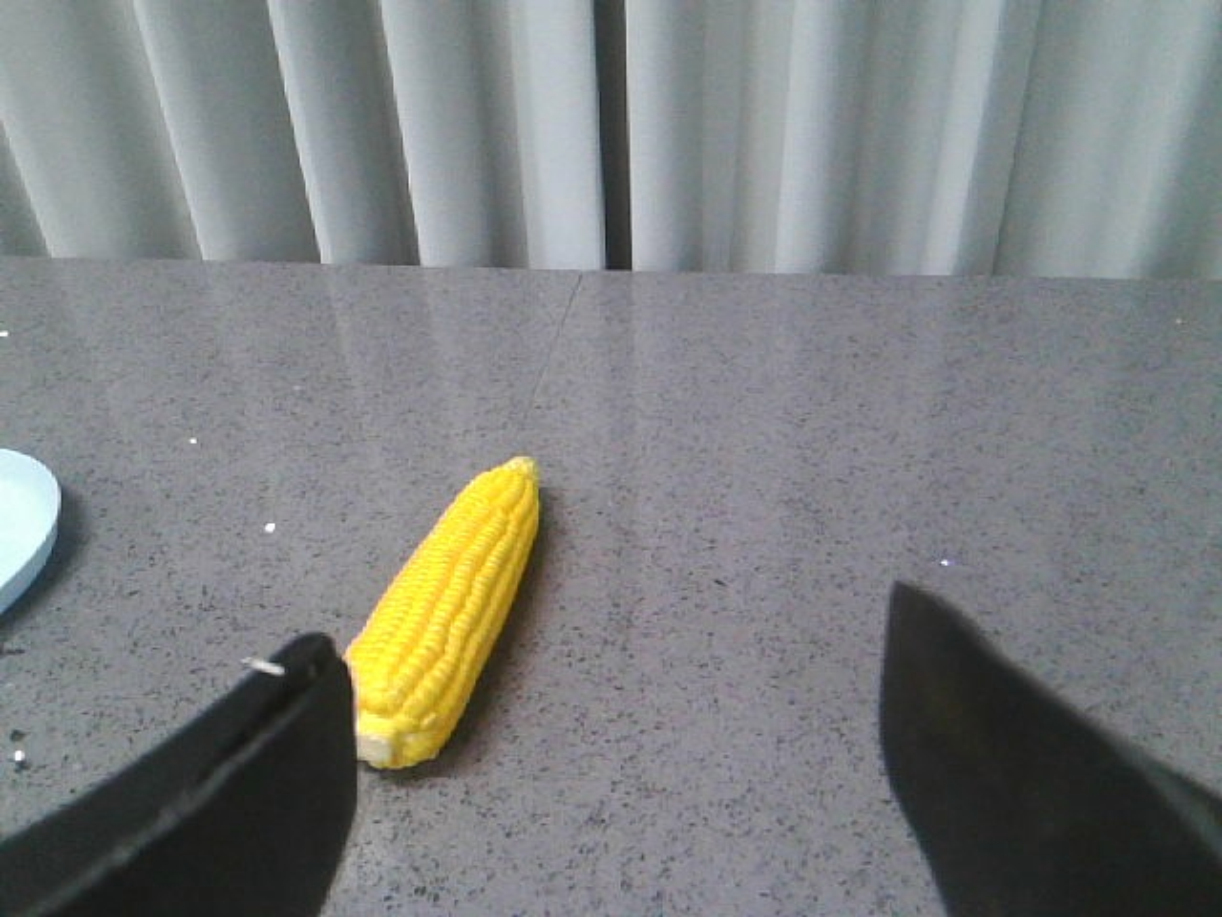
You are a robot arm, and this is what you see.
Q: Estimate the distance from the camera to the corn near <417, 658>. Measure in cm.
A: About 34.3 centimeters
Q: For a 2 centimeters opening, is the corn near <417, 658> narrow enough?
A: No
